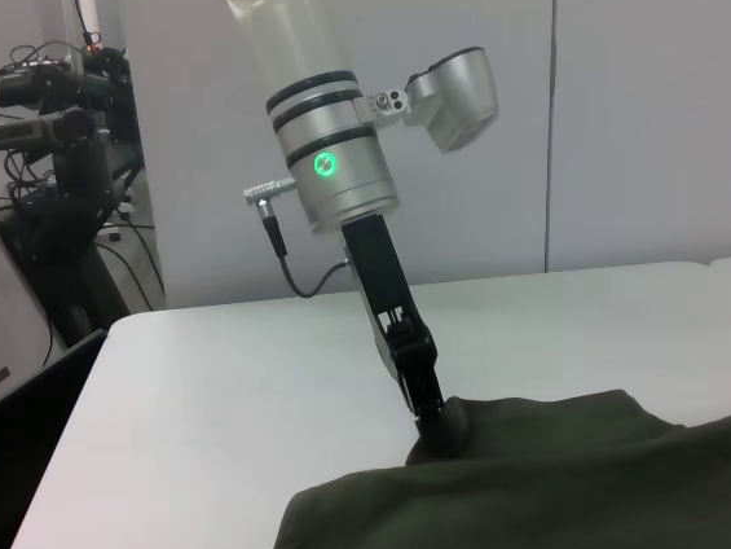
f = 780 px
Operator: Which object lies further away from the lens, the shirt near 545,493 or the surface at 192,168?
Robot: The surface at 192,168
Operator: distance from camera to the surface at 553,257 (centimetres)?
Robot: Approximately 83.4 centimetres
Operator: How far does the camera sit from the surface at 39,43 (centimetres)?
Robot: Approximately 317.4 centimetres
Operator: Measure the shirt near 545,493 to the surface at 207,202, straight line. (in centimetres)
Robot: Approximately 46.7 centimetres
